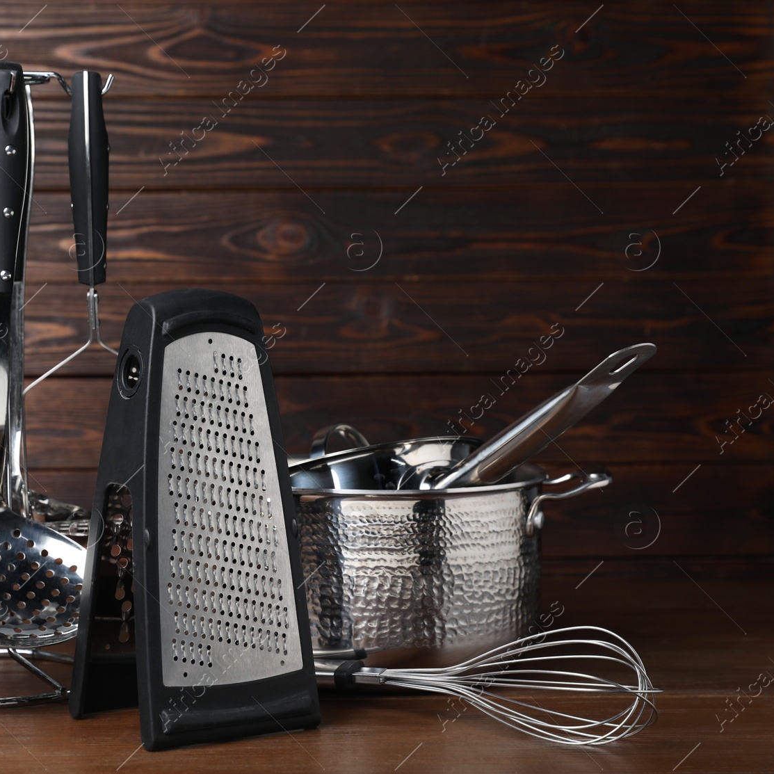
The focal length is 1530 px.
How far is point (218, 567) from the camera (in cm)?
78.4
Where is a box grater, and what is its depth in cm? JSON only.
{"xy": [193, 536], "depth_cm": 78.0}
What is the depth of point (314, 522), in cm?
84.6
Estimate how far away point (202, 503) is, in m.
0.78
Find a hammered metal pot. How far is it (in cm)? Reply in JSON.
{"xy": [423, 560], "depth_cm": 83.5}
